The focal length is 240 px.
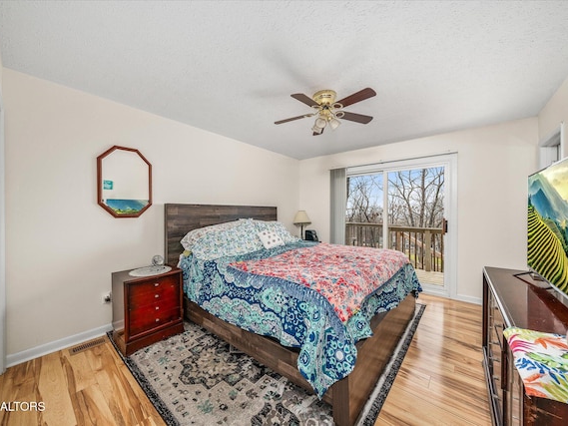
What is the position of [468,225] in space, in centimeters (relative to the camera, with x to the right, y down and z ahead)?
(257, 18, 344)

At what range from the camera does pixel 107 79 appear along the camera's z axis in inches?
80.4

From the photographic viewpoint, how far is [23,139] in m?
1.91

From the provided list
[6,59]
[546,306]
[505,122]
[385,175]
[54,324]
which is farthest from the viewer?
[385,175]

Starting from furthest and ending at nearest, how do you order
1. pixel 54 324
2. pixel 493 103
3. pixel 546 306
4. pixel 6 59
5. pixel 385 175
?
pixel 385 175 > pixel 493 103 > pixel 54 324 > pixel 6 59 > pixel 546 306

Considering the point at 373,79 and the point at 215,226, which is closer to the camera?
the point at 373,79

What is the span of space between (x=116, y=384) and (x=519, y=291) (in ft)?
9.06

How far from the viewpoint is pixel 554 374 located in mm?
710

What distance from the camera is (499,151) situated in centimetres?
322

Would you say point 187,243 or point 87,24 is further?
point 187,243

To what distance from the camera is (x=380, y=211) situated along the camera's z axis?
14.4 ft

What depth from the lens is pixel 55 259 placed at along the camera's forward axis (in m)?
2.07

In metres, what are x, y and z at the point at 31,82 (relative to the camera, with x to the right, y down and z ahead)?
(-2.18, -1.13, 1.95)

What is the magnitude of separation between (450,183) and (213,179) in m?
3.47

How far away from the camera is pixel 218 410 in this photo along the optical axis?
1479mm

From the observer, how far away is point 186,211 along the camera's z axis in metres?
3.00

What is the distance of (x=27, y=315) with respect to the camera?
6.30 feet

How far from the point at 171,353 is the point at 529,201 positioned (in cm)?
305

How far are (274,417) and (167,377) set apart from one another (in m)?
0.87

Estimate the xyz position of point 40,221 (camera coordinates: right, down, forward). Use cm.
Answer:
(-213, 8, 198)

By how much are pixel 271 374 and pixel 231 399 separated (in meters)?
0.35

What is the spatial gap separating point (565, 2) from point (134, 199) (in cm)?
361
